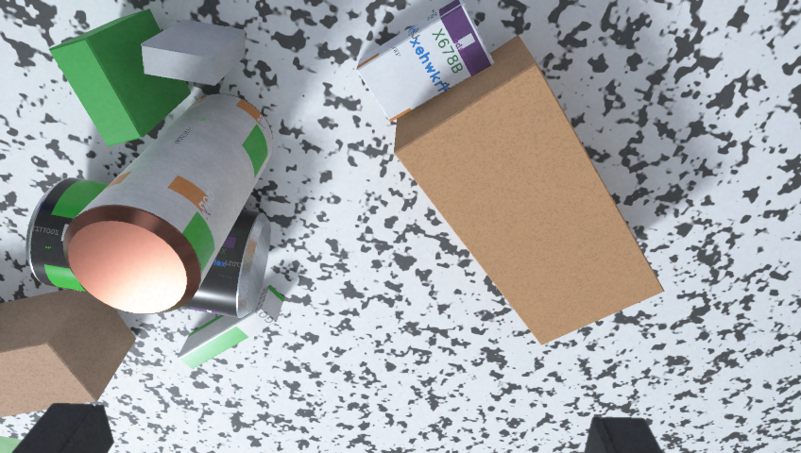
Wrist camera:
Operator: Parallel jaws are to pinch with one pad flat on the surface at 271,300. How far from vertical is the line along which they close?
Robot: 90 deg
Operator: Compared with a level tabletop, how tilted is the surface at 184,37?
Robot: 90 deg
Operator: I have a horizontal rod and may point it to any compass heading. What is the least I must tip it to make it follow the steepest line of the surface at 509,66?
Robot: 90 deg
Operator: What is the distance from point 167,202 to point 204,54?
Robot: 7.7 centimeters
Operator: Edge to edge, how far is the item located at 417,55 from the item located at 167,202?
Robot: 6.5 centimeters
